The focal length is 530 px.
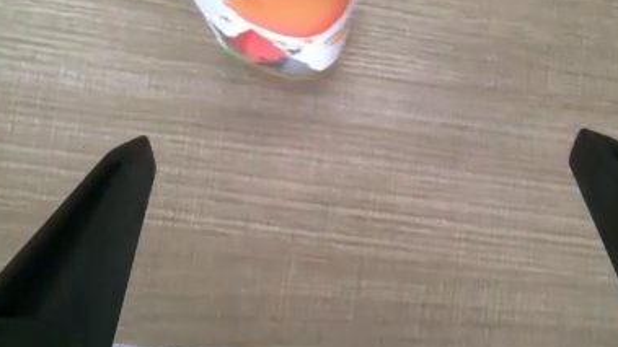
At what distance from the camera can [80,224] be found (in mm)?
100

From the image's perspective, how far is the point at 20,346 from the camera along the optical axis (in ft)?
0.252

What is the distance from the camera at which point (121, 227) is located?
0.113 meters

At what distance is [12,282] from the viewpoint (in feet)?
0.276

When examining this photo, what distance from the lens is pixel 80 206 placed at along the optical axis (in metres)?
0.103

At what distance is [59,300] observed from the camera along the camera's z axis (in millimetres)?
86
